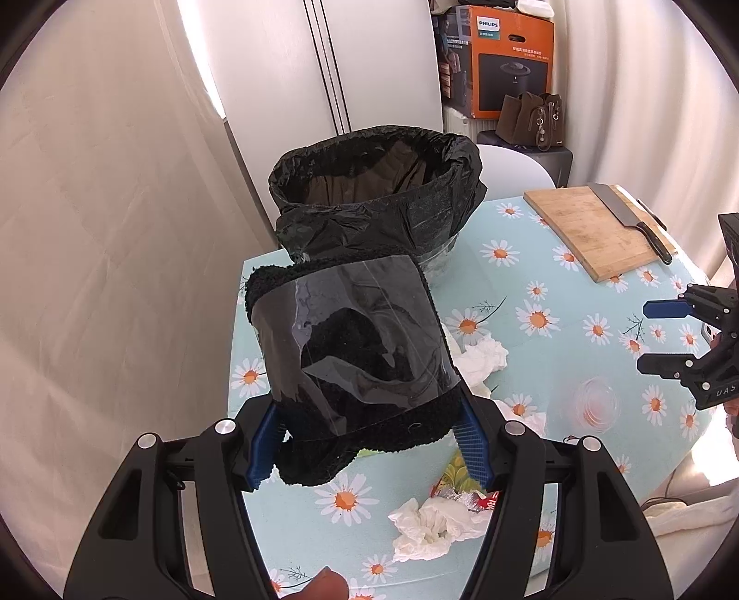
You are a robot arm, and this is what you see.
Measured from the camera, point <420, 422> is 8.0 cm away.
The distance between the lens and point <215, 85> is 84.0 cm.
In terms of distance to the camera, between point <314, 513> and point <301, 282> the larger belongs to point <314, 513>.
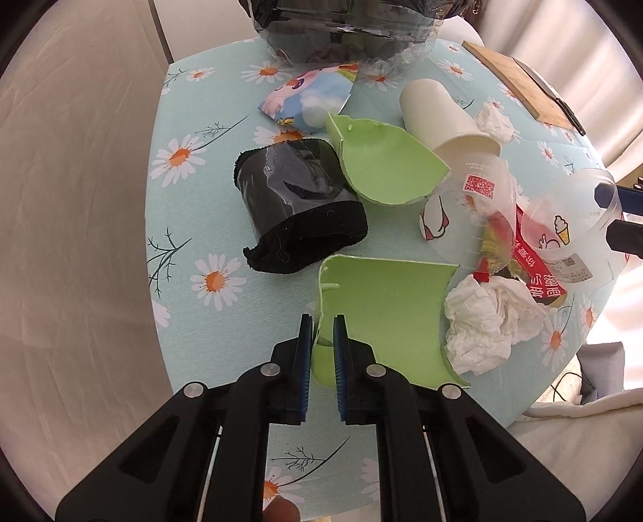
Measured from the camera, point <377, 186> is 15.1 cm away.
The distance between the lens and point <467, 98> is 24.7 cm.
In terms of distance to the camera, between point <278, 339> and point <270, 67> the larger belongs to point <270, 67>.
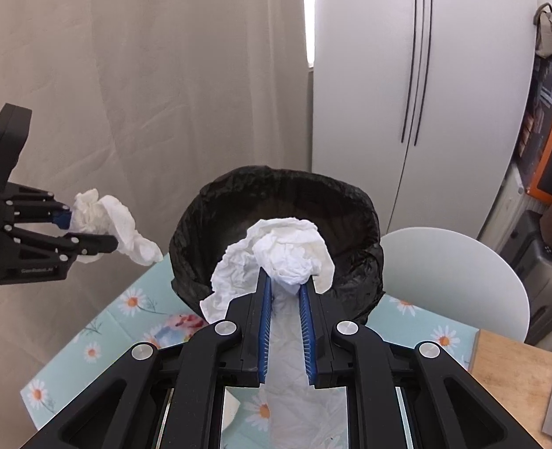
Measured from the camera, point <58, 196> is 45.2 cm away.
The distance between the lens and point <413, 259> is 46.3 cm.
In terms of distance to the camera, between point <324, 334> and point <465, 218> the larger belongs to point <465, 218>.
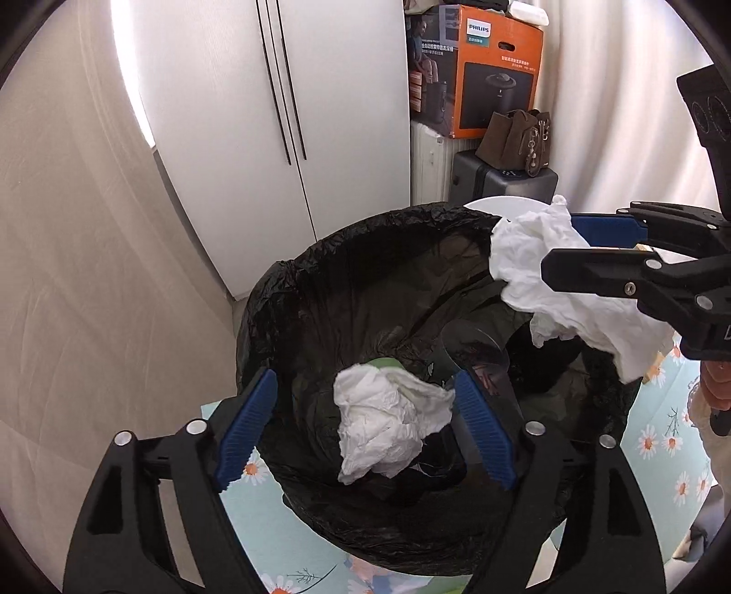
Measured from the camera, point <451, 324> is 28.4 cm away.
The distance between the lens and point <135, 254> is 52.2 cm.
In terms of distance to the camera, between point <288, 463> and point <275, 249> the larger belongs to point <275, 249>.
